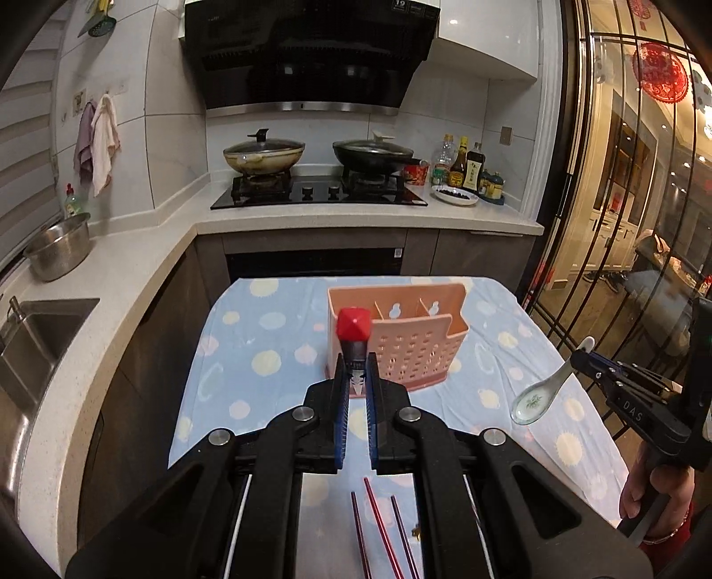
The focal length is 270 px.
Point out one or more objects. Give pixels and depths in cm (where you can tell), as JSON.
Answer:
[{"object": "spotted blue tablecloth", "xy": [267, 339], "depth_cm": 43.9}, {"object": "sink", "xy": [31, 343]}, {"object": "stove", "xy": [318, 189]}, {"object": "red chopstick", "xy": [381, 524], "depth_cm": 21.7}, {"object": "spoon", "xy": [536, 397], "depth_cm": 23.0}, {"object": "pink perforated utensil holder", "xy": [414, 348], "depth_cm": 32.3}]

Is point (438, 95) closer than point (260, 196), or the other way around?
point (260, 196)

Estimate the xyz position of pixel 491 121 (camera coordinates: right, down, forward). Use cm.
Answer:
(72.9, -90.8, 115.5)

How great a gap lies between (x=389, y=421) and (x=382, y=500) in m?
0.26

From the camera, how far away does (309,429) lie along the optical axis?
71 millimetres

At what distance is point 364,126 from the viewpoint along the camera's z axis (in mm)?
1162

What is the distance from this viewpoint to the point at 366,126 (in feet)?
3.82

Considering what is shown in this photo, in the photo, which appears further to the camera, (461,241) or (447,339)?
(461,241)

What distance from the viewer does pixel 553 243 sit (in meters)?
0.95

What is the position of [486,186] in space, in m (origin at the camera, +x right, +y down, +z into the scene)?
(0.622, -0.492, 1.151)

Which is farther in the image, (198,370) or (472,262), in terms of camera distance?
(472,262)

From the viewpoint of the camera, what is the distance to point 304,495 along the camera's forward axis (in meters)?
0.24

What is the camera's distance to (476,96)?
3.676ft

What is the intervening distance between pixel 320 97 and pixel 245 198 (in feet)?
1.91

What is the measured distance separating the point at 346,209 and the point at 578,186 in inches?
37.18

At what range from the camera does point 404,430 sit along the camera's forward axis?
2.77 inches

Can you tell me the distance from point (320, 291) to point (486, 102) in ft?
4.74

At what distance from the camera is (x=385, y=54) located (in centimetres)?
74.5
